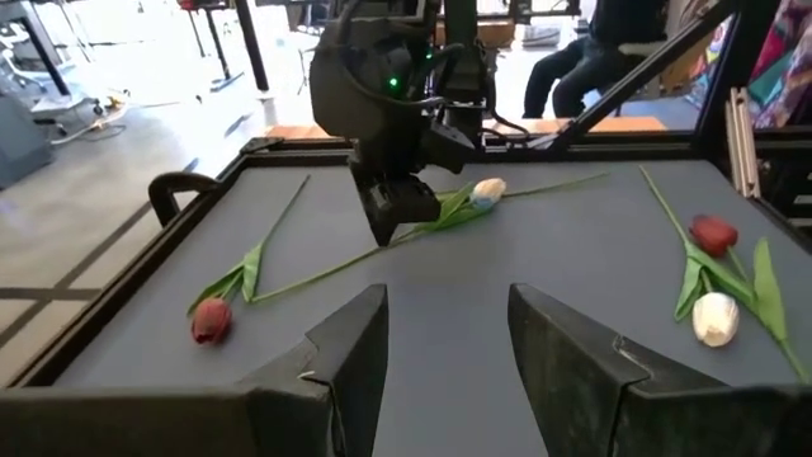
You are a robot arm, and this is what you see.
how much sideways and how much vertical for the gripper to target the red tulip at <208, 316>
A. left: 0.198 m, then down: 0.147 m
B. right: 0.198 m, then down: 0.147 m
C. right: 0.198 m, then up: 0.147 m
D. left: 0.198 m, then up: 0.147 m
A.
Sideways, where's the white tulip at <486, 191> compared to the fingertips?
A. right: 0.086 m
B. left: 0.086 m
A.
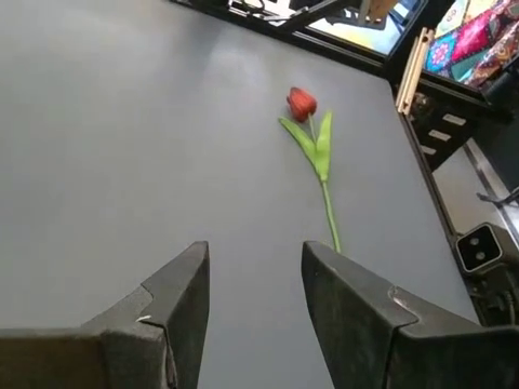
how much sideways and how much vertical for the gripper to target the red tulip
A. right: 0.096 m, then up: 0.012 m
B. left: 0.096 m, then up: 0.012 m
A.
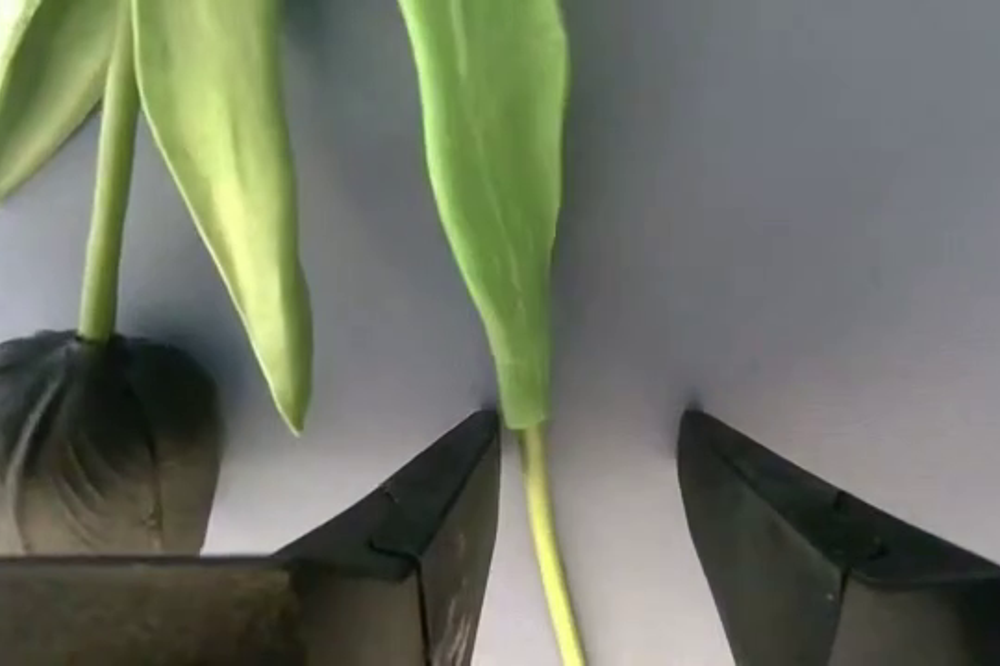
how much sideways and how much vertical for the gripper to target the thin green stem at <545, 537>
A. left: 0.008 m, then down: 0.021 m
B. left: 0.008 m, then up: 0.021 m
A.
